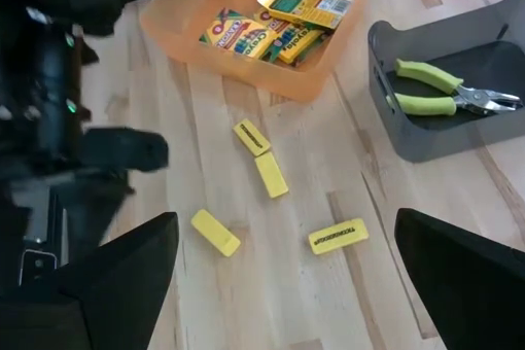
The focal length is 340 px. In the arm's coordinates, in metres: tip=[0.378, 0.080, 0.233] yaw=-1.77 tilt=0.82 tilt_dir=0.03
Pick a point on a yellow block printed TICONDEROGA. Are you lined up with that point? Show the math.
Yellow block printed TICONDEROGA: at (247, 132)
Spot straight below the gripper: (335, 294)
Error right in the image ≈ -0.087 m
Error up in the image ≈ 0.181 m
Image right, in the arm's axes = (cos(yaw), sin(yaw)) = (cos(-1.77), sin(-1.77)) = (-0.198, -0.980)
Image up, in the arm's axes = (-sin(yaw), cos(yaw)) = (0.980, -0.198)
Move = error right × image right + error up × image up = -0.087 × (-0.198, -0.980) + 0.181 × (0.980, -0.198) = (0.195, 0.049) m
New position = tip + move = (0.378, 0.080) + (0.195, 0.049) = (0.573, 0.129) m
Distance to move = √(0.195² + 0.049²) = 0.201 m
Lined up (within 0.02 m)? 0.201 ≥ 0.02, so no
